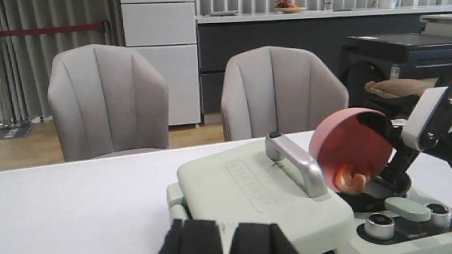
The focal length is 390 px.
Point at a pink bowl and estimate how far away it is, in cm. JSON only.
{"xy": [341, 140], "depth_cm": 52.1}
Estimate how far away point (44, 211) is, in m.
0.673
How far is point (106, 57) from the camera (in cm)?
168.5
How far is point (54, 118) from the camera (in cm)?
151.5
